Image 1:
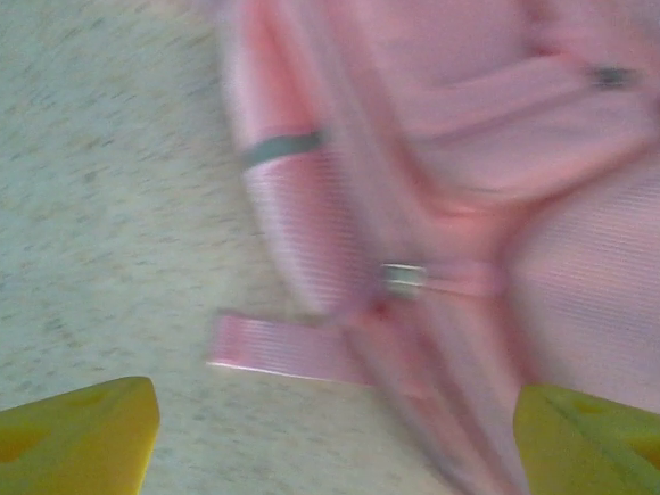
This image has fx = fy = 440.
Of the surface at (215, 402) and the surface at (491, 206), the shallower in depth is the surface at (491, 206).
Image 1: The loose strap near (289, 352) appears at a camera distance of 23.5 cm.
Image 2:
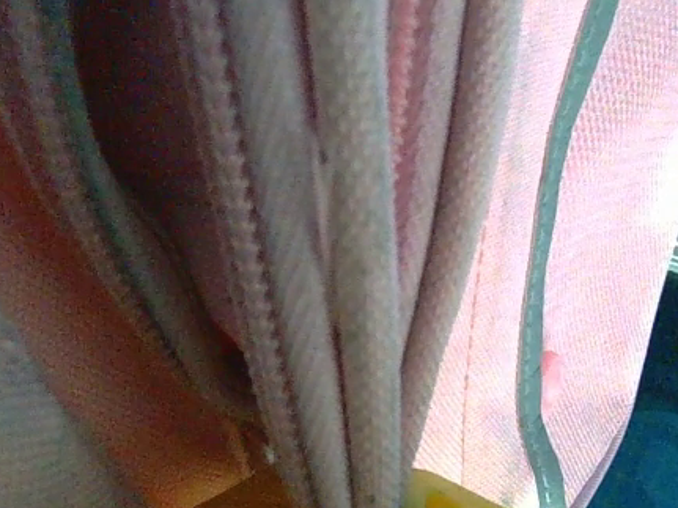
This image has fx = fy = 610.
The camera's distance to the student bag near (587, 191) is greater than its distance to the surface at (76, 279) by 4.8 cm.
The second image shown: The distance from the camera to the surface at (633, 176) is 12.7 cm.
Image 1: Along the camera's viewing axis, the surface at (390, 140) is 18.9 cm out.
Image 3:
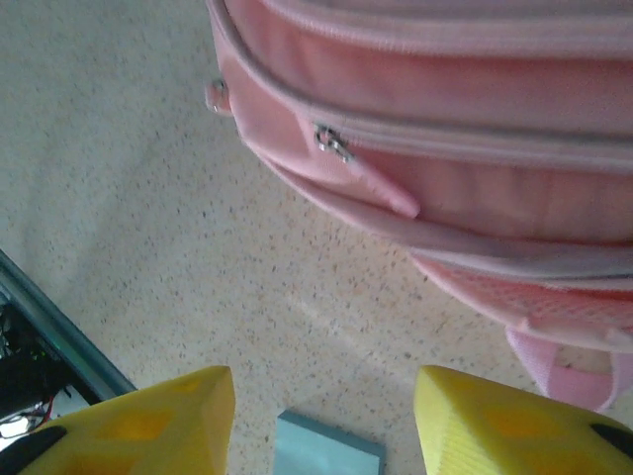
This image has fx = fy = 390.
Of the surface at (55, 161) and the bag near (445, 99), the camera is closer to the bag near (445, 99).
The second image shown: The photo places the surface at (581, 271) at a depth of 12.6 cm.
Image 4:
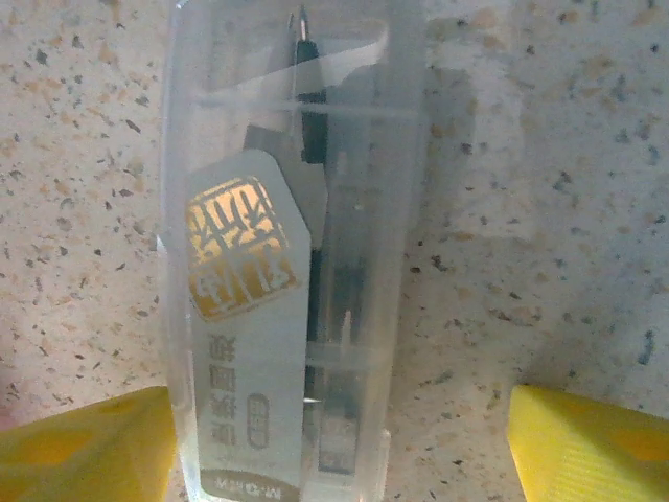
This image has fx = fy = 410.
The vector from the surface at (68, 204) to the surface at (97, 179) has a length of 1.0 cm.
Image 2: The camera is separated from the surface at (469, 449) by 11.7 cm.
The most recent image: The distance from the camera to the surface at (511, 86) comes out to 7.4 cm.
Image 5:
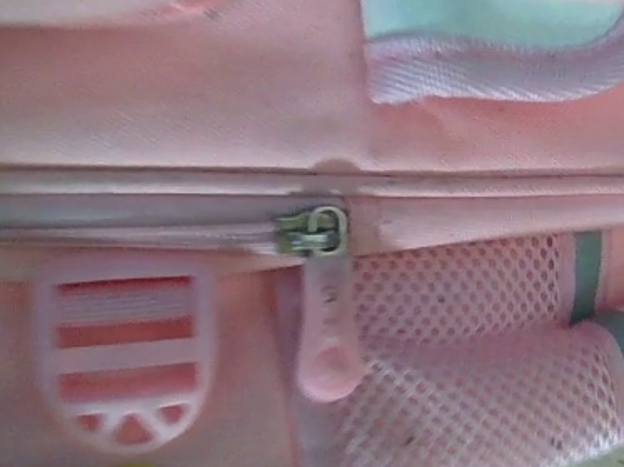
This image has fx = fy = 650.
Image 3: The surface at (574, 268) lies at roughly 12.3 cm from the camera.
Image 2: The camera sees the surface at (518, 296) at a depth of 11.2 cm.
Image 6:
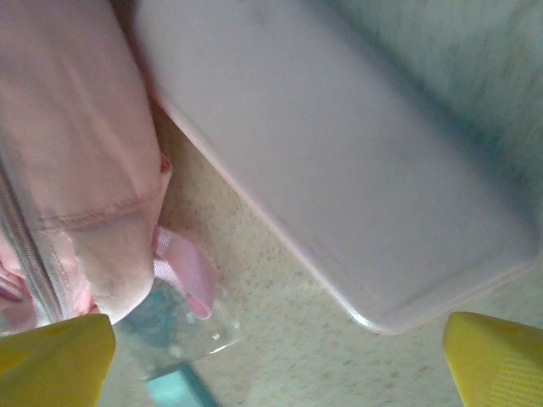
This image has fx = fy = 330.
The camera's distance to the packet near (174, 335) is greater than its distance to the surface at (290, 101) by 15.2 cm.
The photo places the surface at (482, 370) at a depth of 7.7 cm.
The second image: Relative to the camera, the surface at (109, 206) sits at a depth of 6.7 cm.
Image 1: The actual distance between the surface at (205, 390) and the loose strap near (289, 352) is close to 4.7 cm.
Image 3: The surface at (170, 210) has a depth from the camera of 31.2 cm.
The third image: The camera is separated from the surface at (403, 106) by 12.1 cm.
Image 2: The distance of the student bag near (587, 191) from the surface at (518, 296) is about 2.5 cm.
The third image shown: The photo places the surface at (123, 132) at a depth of 33.0 cm.
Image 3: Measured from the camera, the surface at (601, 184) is 11.8 cm away.
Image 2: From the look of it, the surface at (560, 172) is 11.0 cm from the camera.
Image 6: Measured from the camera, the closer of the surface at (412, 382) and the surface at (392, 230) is the surface at (392, 230).
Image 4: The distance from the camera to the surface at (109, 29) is 8.0 cm.
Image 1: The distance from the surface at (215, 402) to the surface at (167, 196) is 11.1 cm.
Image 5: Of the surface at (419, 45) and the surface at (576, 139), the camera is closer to the surface at (419, 45).
